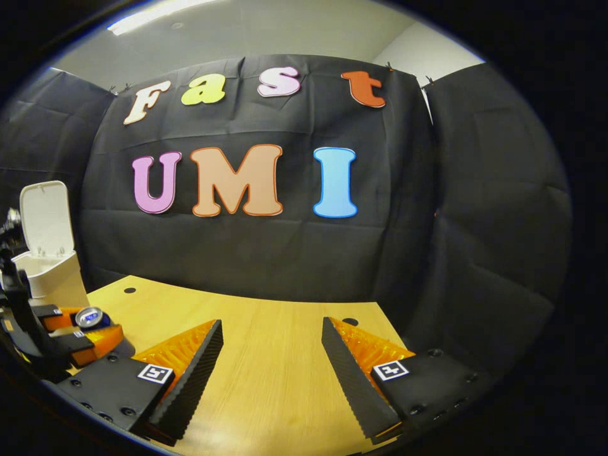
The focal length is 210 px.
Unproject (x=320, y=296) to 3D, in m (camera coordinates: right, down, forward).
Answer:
(0.073, 0.294, 0.770)

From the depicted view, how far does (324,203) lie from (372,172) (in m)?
0.24

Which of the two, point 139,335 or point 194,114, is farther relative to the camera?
point 194,114

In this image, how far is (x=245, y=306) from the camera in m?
0.64

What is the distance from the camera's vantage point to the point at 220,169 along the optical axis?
75.1cm

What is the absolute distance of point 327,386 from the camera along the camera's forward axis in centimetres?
29.8

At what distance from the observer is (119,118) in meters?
0.75

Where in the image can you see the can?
(88, 316)

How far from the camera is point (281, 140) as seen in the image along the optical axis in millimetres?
748

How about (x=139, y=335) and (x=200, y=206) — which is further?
(x=200, y=206)

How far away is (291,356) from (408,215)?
0.69 m

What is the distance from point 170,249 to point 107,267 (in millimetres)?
509

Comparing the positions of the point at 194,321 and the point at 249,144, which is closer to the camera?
the point at 194,321

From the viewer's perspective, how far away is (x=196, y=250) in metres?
0.76

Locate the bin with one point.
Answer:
(52, 282)

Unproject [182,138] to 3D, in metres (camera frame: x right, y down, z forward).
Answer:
(-0.521, -0.486, 0.753)

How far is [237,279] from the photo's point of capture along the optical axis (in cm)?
76.4

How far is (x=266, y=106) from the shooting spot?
75.8 centimetres

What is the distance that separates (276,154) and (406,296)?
0.84 meters
